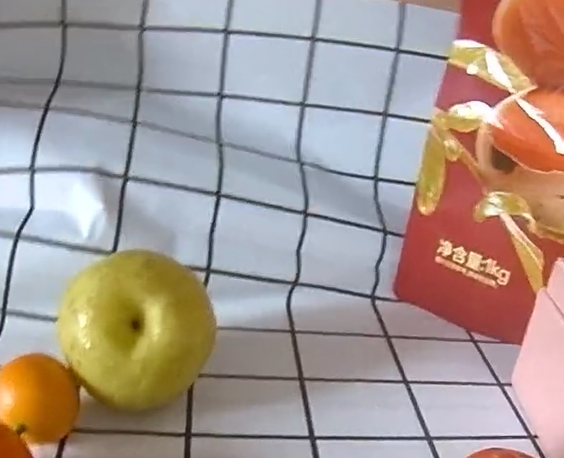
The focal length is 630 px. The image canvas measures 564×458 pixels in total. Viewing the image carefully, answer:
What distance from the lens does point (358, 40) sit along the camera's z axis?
34.4 cm

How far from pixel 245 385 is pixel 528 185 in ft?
0.531

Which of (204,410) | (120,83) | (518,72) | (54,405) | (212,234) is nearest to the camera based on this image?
(54,405)

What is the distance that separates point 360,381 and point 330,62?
0.588 feet

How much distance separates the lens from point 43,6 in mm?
328

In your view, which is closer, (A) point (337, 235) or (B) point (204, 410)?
(B) point (204, 410)

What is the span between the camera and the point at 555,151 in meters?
0.276

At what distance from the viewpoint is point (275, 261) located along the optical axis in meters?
0.321

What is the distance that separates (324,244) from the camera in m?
0.331

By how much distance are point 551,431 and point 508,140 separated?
138 mm

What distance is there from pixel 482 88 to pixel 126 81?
191 mm

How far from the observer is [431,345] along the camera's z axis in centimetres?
30.4

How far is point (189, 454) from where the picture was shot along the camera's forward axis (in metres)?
0.214

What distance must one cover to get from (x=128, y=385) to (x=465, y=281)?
185mm

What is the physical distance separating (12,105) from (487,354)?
0.273 meters

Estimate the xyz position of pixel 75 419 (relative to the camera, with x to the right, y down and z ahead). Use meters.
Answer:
(-0.076, 0.065, 0.212)

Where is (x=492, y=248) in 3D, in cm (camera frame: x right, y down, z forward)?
(10.5, 0.8, 30.5)

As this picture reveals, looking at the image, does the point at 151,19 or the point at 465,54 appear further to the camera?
the point at 151,19

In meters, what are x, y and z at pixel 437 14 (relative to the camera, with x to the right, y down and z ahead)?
(0.084, -0.126, 0.341)

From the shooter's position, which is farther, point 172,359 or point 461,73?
point 461,73

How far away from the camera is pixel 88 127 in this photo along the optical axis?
1.004ft

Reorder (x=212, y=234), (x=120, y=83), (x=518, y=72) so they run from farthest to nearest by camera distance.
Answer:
(x=120, y=83), (x=212, y=234), (x=518, y=72)

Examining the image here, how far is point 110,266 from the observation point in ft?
0.717
